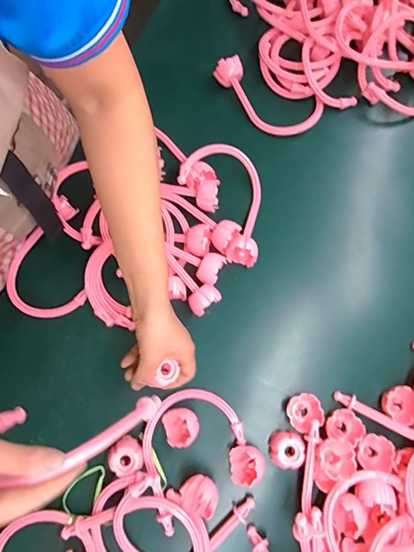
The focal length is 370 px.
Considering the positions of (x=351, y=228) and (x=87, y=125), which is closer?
(x=87, y=125)

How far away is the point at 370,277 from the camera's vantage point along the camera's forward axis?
593 mm

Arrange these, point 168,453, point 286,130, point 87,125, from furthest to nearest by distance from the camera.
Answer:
point 286,130 → point 168,453 → point 87,125

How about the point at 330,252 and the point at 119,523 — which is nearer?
the point at 119,523

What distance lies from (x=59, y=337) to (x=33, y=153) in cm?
27.3

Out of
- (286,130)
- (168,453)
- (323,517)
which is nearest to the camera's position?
(323,517)

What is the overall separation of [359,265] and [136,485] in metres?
0.458

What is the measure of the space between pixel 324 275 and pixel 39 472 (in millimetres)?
477

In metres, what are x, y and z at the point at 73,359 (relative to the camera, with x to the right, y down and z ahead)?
(-0.203, 0.128, 0.566)

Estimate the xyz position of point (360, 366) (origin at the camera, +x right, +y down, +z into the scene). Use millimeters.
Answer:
(234, 137, 567)

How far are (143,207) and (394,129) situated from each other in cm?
51.9

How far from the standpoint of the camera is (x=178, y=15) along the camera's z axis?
0.779m

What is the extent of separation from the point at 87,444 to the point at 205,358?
25.8cm

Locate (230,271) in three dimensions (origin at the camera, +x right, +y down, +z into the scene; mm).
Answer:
(38, -8, 596)

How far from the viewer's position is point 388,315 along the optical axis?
22.78 inches

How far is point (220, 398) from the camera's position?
1.763 ft

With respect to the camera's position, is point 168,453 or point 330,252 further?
point 330,252

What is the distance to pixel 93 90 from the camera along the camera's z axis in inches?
13.05

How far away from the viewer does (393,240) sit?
0.595 m

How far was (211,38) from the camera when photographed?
751 mm

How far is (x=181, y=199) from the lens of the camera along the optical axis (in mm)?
595

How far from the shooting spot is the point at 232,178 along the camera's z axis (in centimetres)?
61.7

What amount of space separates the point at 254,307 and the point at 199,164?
243mm
